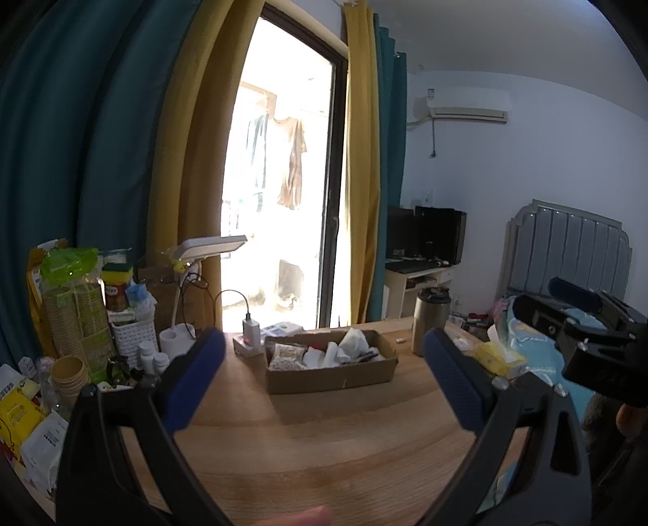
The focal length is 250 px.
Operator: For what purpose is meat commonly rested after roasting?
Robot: Meat is rested so that it retains more of its juices when it is carved.
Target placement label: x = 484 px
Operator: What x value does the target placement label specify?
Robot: The label specifies an x value of 484 px.
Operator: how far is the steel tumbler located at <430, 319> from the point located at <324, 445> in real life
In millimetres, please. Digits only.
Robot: 366
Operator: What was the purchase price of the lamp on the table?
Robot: The price of the lamp cannot be determined from the photo.
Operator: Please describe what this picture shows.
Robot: The picture shows a room seen past dark gripper jaws, with a wooden table holding a box of assorted items, a lamp and packaged goods, in front of a bright glass door framed by blue and yellow curtains.
